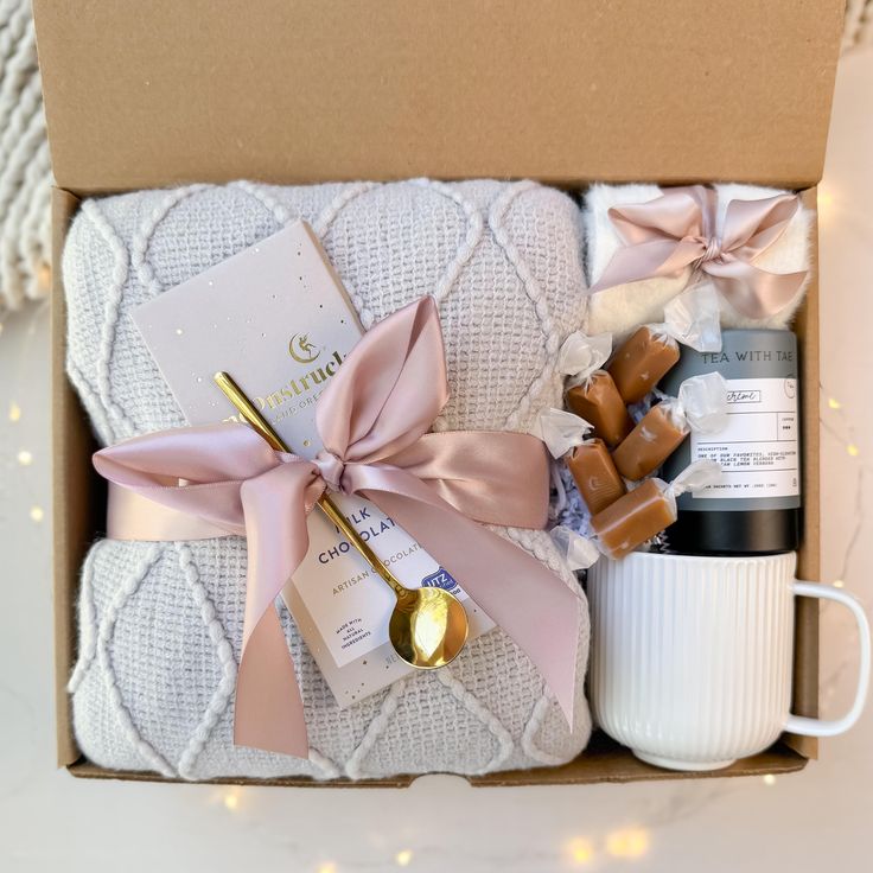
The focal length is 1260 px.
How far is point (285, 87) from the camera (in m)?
0.52
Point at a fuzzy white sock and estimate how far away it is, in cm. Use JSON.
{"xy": [662, 288], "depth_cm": 52.7}
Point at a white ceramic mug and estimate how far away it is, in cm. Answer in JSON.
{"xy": [702, 655], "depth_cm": 52.0}
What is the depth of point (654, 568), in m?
0.53
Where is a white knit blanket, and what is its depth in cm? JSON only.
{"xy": [201, 585], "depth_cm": 49.6}
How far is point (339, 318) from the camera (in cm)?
50.0
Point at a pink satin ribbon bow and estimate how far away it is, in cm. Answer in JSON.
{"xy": [375, 471], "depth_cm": 48.2}
